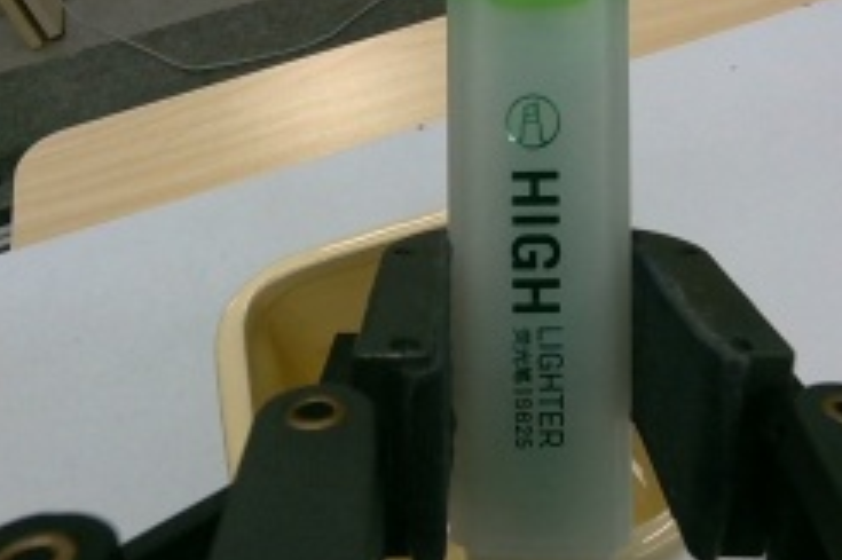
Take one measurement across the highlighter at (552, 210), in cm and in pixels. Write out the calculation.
True size ≈ 2.2 cm
Opposite edges: (452, 211), (627, 210)
Size in pixels = √((627 - 452)² + (211 - 210)²) = 175 px
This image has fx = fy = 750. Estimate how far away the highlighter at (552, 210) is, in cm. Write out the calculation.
Depth = focal length × true size / size in pixels = 750 × 2.2 / 175 = 9.4 cm
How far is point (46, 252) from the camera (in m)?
0.31
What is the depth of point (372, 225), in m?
0.31
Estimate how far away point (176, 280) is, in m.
0.30
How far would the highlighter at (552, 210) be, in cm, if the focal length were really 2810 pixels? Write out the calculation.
Depth = focal length × true size / size in pixels = 2810 × 2.2 / 175 = 35.3 cm
